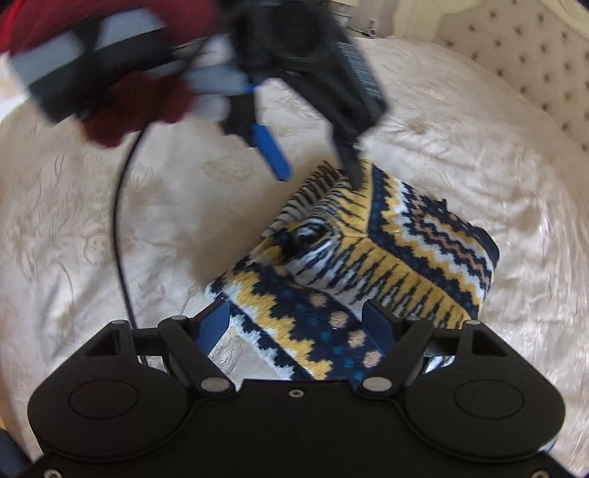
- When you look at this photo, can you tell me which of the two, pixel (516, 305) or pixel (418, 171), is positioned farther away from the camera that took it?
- Pixel (418, 171).
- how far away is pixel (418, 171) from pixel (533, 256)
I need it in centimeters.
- 24.2 centimeters.
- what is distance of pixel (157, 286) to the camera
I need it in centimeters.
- 19.5 centimeters.
